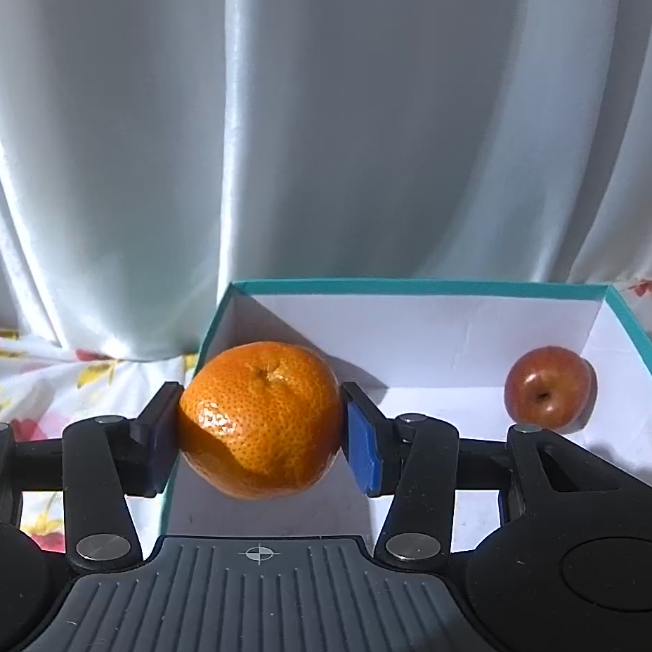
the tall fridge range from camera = Not in frame
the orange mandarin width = 3.9 cm
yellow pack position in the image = Not in frame
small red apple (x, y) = column 549, row 384
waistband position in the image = No waistband in view
